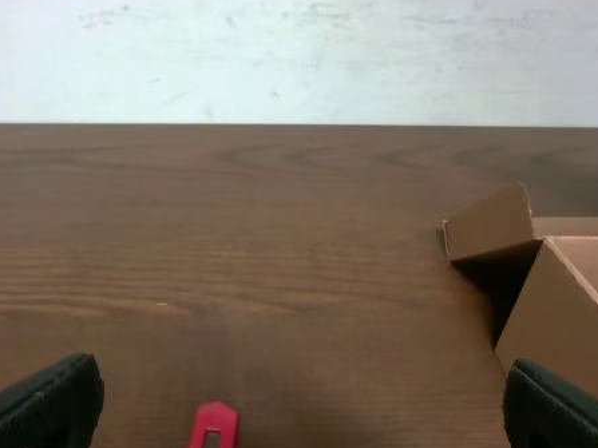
Operator: Compute the depth of point (x=341, y=413) in camera coordinates. Give it in millimetres. Leave out the unit.
Robot: 262
Operator: Is the gap between the camera and point (x=248, y=403) smaller than 100 mm?
Robot: No.
Operator: How far away from the viewer does point (x=466, y=435) sit (millimetres)? Leave out the unit.
Robot: 253
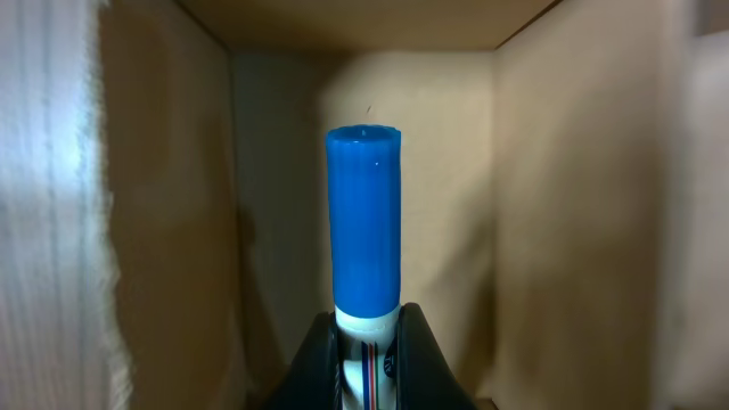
Operator: Compute the depth of point (x=279, y=311) in camera coordinates. Give it in millimetres. Leave out the unit.
Robot: 192
Operator: Is the gap between the camera and point (x=139, y=155) smaller than 200 mm?
Robot: Yes.
Operator: How far away from the viewer does point (x=494, y=347) sit (millimetres)? Leave out the unit.
Robot: 199
